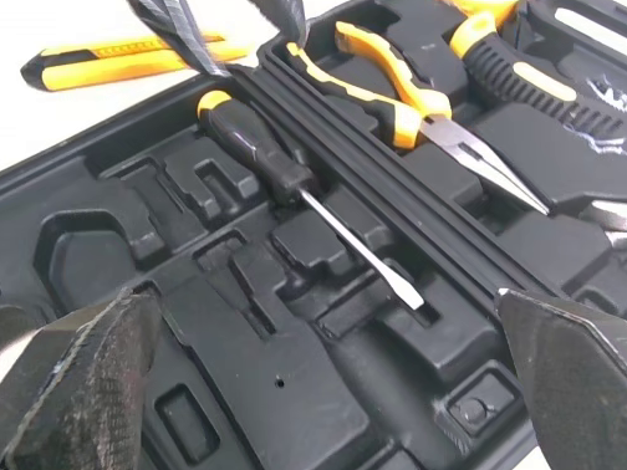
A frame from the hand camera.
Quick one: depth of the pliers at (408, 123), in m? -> 0.23 m
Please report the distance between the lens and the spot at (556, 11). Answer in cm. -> 29 cm
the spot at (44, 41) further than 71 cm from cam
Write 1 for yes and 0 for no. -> 0
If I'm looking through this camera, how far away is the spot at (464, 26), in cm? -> 27 cm
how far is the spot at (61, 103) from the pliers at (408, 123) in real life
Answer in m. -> 0.21 m
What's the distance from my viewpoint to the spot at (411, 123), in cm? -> 23 cm
